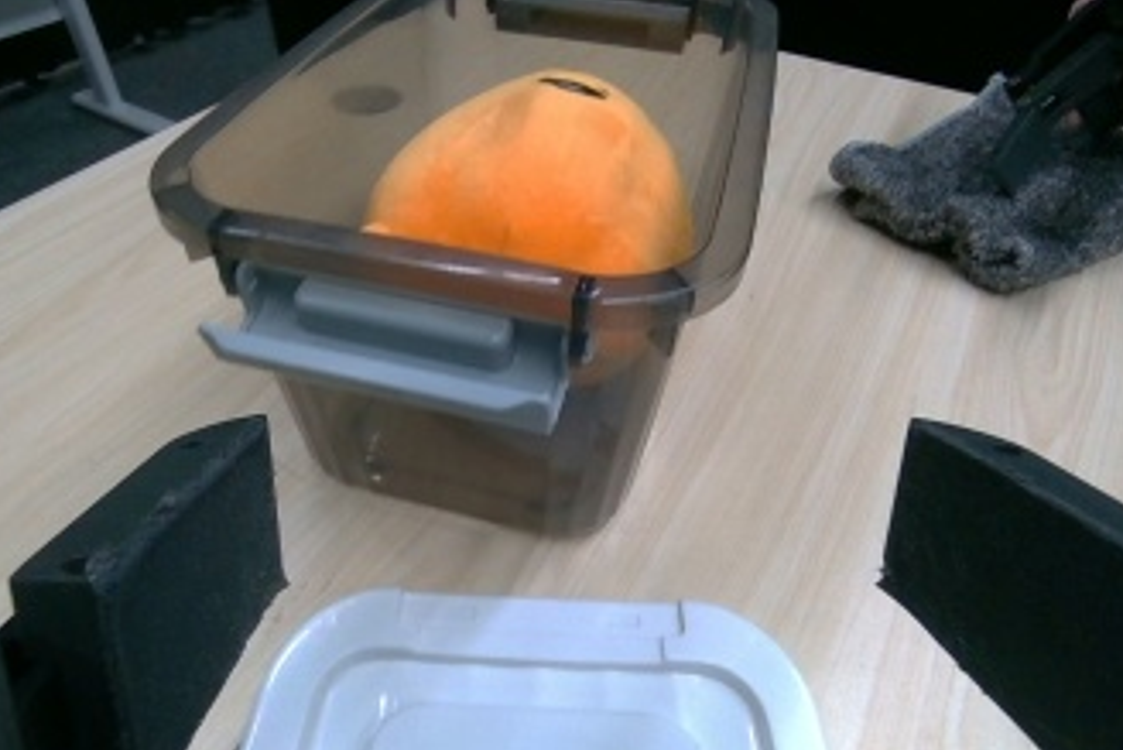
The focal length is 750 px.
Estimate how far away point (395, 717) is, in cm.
22.4
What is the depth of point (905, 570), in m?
0.096
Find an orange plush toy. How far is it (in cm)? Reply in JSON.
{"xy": [535, 179], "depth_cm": 25.2}
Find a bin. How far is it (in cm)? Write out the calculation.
Pixel: (470, 364)
Endpoints: (217, 265), (744, 265)
Apparent size = 744 − 217 = 527 px
True size ≈ 13.4 cm
Depth = focal length × true size / apparent size = 750 × 13.4 / 527 = 19.1 cm
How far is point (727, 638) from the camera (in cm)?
23.5
